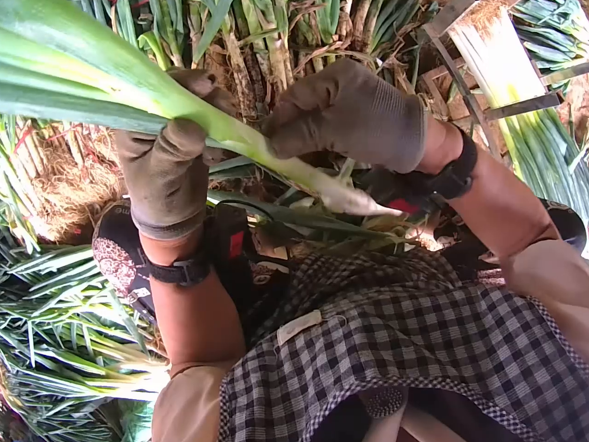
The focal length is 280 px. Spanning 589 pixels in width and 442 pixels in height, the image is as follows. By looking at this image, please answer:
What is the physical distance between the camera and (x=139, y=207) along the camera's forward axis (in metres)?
0.185

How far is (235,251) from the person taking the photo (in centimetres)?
29.1

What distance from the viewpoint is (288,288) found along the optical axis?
399mm

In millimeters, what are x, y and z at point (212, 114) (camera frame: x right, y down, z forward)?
(-48, -62, 152)

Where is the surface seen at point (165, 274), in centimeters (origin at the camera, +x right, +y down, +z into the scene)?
(-11.9, 5.1, 24.0)

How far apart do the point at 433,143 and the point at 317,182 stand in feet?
0.368

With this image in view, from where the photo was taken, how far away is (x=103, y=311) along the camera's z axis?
28.76 inches

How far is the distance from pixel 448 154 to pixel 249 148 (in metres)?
0.150

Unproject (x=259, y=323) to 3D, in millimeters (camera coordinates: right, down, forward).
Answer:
(-47, 142, 368)

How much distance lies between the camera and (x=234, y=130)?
0.554 ft

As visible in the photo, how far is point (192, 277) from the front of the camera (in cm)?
24.8

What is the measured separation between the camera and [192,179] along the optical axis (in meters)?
0.197

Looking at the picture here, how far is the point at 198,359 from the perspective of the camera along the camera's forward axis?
316mm

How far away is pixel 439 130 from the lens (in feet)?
0.608
